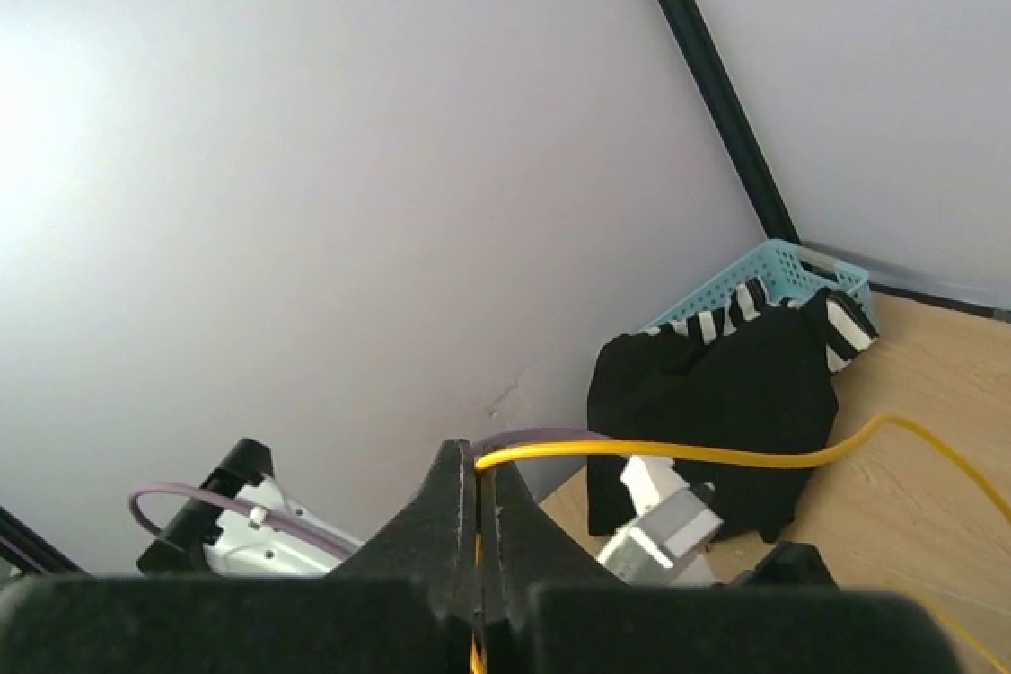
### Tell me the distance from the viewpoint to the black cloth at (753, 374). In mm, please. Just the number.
805

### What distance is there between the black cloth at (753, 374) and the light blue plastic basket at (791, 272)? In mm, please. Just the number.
288

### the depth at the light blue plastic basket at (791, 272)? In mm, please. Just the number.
1015

